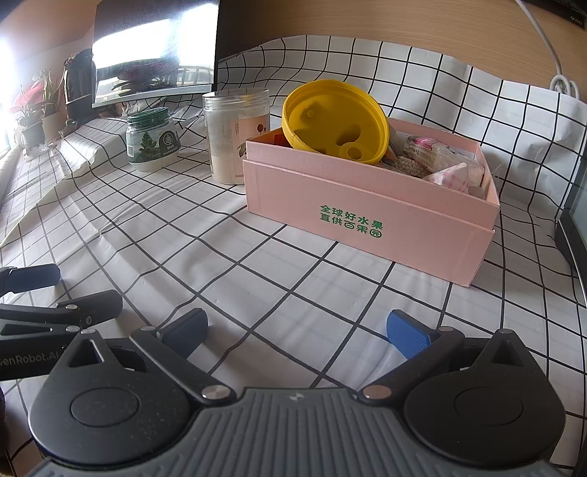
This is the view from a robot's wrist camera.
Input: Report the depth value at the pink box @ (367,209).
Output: Approx. 18.2 centimeters
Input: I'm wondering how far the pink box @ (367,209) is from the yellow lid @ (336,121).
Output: Approx. 9.2 centimeters
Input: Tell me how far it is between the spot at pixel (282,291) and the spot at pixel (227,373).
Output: Approx. 6.5 centimeters
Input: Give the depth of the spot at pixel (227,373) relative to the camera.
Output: Approx. 12.6 centimeters
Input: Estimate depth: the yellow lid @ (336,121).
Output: Approx. 21.9 centimeters
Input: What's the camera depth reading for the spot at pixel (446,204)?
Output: Approx. 15.2 centimeters
